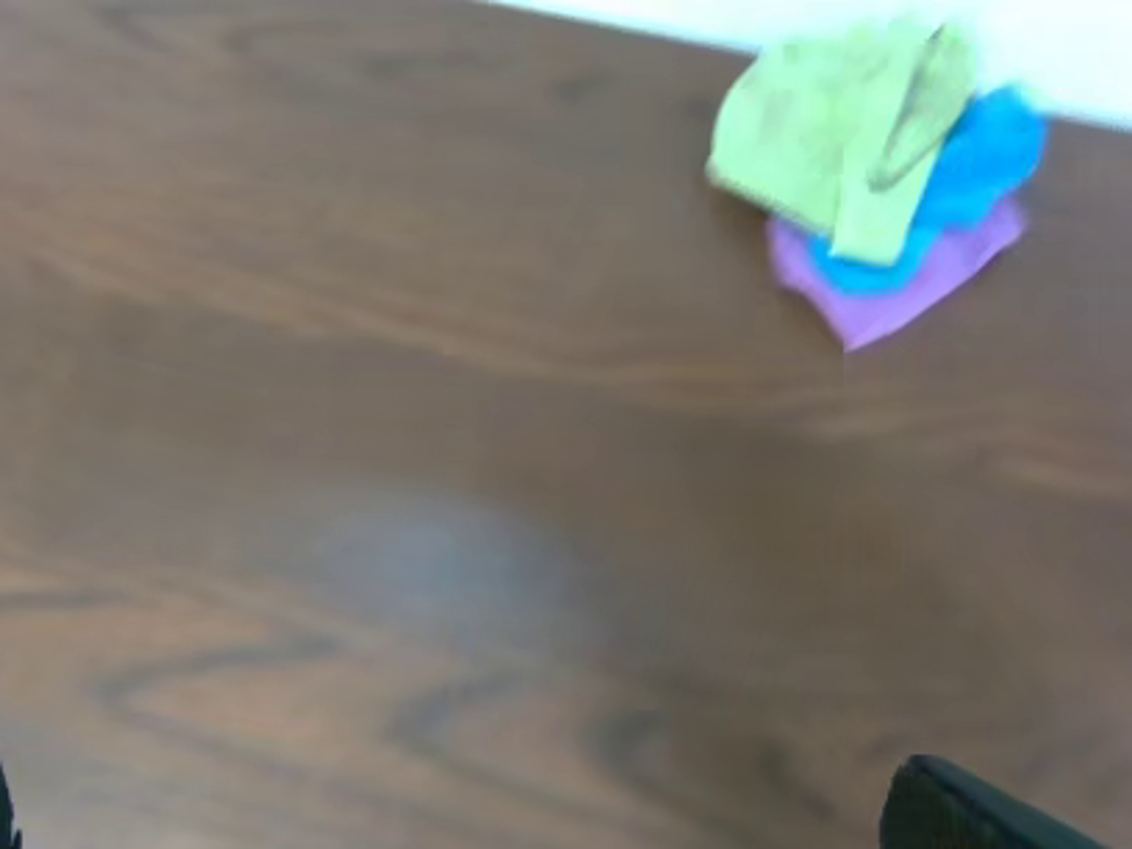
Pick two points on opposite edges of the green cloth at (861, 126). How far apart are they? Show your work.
Real span ≈ 13.2 cm
Edge pixels: (745, 74), (933, 158)
Apparent span = √((933 - 745)² + (158 - 74)²) = 206 px
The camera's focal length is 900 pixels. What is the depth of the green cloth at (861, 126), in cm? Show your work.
Depth = focal length · real span / apparent span = 900 · 13.2 / 206 = 57.7 cm
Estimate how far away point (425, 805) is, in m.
0.401
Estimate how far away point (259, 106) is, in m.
0.612
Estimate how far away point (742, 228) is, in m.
0.591
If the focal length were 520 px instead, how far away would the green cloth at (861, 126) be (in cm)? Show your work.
Depth = focal length · real span / apparent span = 520 · 13.2 / 206 = 33.3 cm
